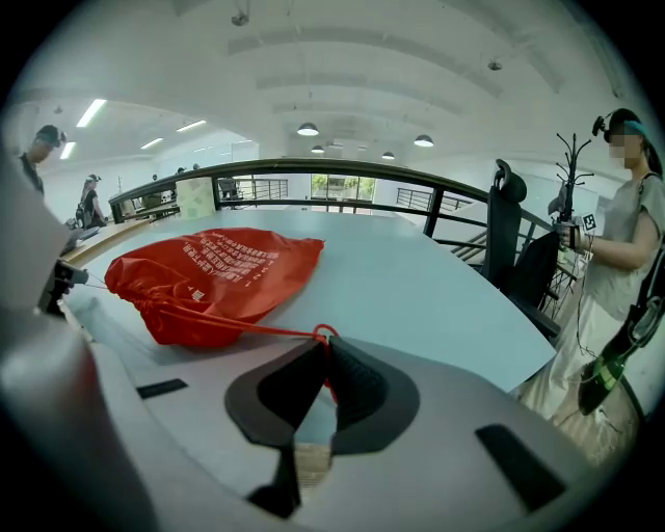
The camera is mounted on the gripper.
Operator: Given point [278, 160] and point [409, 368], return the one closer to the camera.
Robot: point [409, 368]
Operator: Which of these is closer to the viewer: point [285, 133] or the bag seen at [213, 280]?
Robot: the bag seen at [213, 280]
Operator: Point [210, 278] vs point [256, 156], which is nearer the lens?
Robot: point [210, 278]
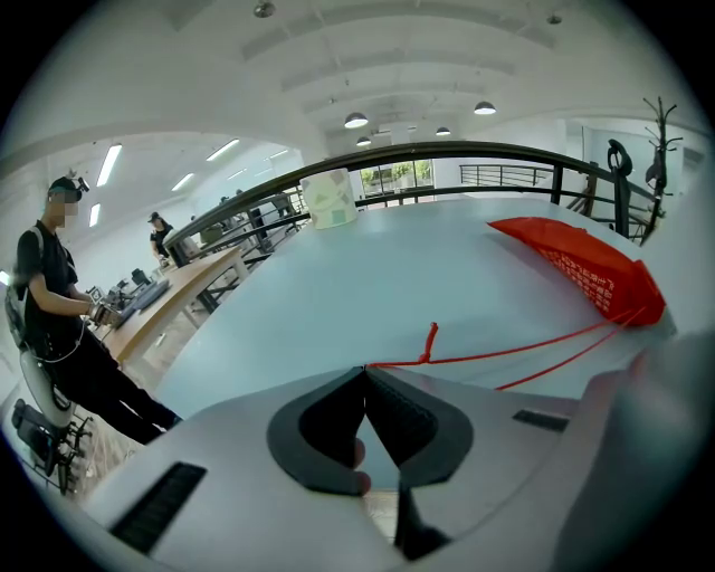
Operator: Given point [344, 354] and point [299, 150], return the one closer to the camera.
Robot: point [344, 354]
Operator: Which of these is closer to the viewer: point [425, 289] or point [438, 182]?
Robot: point [425, 289]
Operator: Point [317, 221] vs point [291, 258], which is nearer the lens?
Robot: point [291, 258]
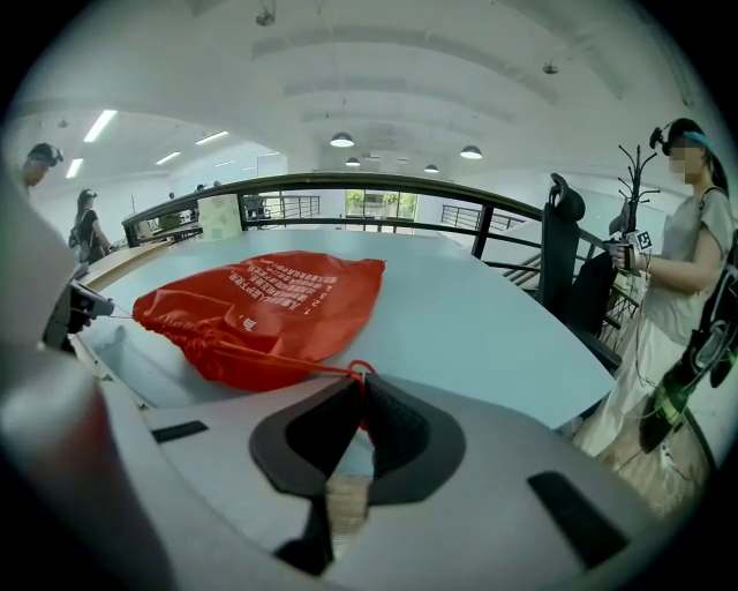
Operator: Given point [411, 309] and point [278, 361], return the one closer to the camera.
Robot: point [278, 361]
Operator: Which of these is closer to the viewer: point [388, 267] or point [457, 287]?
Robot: point [457, 287]
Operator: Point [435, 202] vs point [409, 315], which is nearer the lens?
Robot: point [409, 315]
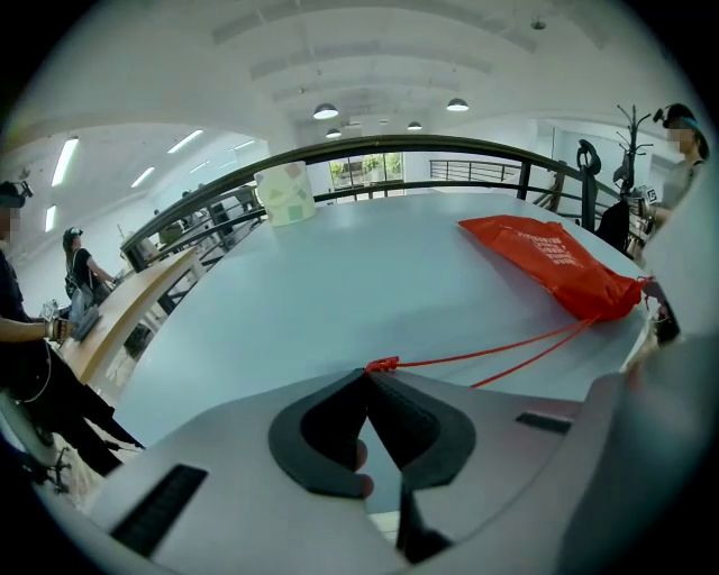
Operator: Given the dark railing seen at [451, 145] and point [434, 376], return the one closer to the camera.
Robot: point [434, 376]
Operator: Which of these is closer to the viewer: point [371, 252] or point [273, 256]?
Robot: point [371, 252]
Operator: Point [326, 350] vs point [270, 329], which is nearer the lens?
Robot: point [326, 350]
